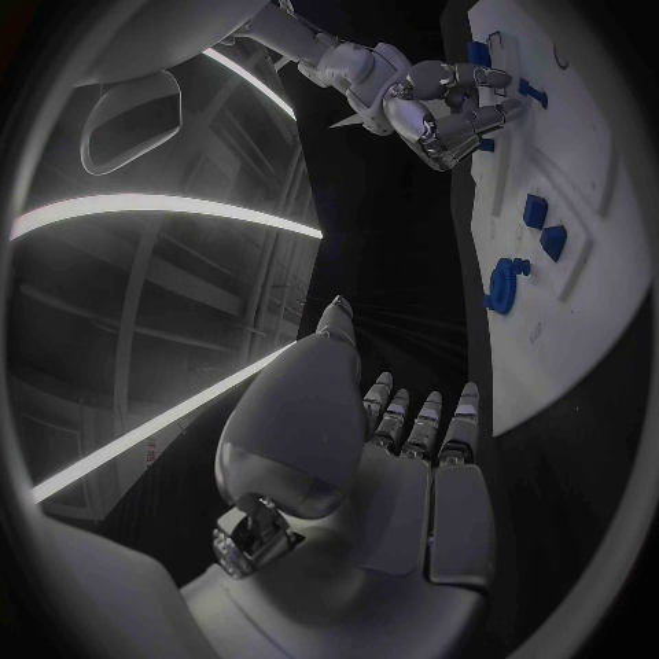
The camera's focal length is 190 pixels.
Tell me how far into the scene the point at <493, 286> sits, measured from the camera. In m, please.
0.146
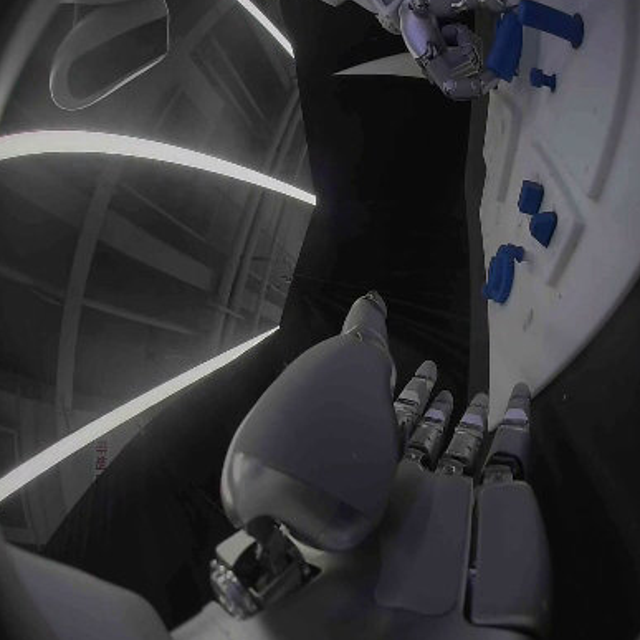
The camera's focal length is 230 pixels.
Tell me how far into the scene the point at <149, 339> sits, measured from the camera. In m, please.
2.010
